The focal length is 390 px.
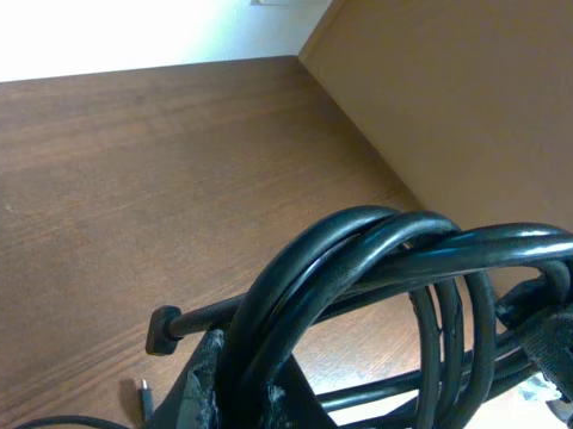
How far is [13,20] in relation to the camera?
441 millimetres

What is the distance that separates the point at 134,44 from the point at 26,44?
15.9 centimetres

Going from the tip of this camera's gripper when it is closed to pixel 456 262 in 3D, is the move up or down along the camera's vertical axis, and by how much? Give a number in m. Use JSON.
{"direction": "up", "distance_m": 0.022}

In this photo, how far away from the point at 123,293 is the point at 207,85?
43.5 centimetres

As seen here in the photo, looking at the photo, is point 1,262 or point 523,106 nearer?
point 1,262

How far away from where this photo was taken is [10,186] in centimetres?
42.7

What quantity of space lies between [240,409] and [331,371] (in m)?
0.483

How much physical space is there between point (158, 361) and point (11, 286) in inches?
6.80

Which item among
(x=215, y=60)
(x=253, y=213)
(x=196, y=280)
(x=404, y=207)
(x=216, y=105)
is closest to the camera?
(x=196, y=280)

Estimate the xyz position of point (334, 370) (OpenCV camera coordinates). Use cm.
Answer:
(6.4, 20.9, 52.7)

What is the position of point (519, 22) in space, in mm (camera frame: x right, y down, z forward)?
(383, -318, 671)

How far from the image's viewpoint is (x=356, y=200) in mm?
748

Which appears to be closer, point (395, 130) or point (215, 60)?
point (215, 60)

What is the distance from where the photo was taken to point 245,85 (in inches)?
30.31

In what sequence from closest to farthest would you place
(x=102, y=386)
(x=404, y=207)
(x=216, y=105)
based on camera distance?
1. (x=102, y=386)
2. (x=216, y=105)
3. (x=404, y=207)

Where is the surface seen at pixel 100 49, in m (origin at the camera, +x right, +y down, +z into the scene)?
(-0.280, -0.250, 0.559)

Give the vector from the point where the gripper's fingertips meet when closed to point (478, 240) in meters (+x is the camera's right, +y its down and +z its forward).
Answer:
(0.056, -0.028, 0.004)

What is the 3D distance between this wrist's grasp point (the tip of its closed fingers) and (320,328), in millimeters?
475

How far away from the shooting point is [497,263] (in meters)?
0.097

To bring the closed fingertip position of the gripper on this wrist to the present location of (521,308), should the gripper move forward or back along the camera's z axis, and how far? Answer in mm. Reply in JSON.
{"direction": "forward", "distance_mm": 28}

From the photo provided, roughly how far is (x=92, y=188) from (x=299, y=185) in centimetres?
34.3

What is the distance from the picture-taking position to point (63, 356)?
0.368 meters

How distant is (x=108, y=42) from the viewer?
0.558 m

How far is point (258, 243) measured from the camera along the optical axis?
1.877ft

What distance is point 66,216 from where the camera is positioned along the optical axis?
17.51 inches

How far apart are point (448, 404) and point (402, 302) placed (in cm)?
55.4

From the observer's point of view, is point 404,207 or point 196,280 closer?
point 196,280
